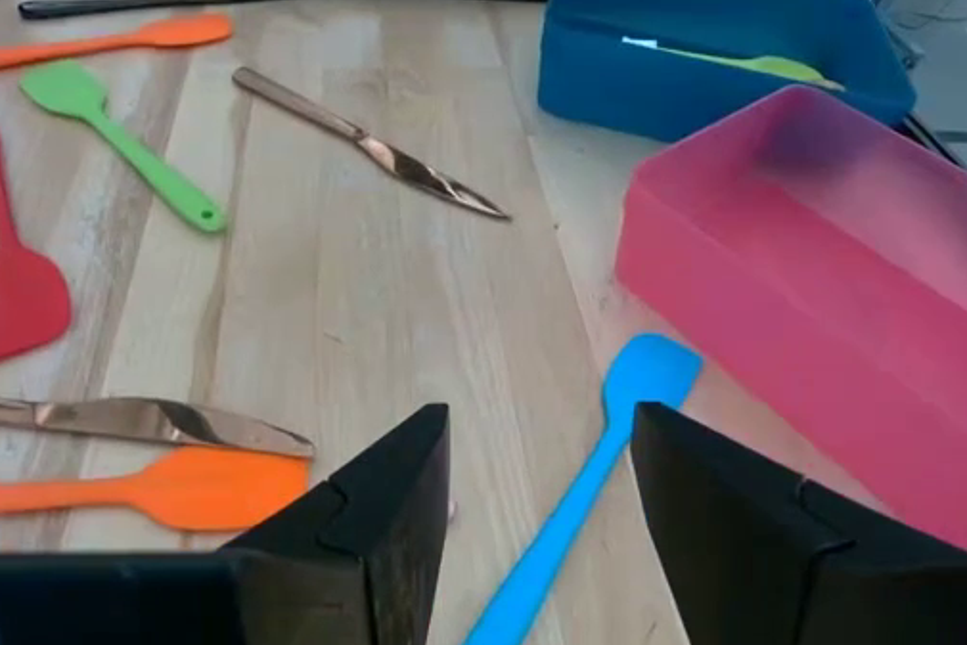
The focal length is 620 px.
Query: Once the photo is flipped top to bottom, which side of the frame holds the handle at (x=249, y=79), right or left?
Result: Left.
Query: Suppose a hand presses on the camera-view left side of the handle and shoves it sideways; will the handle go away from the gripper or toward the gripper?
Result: Toward the gripper.
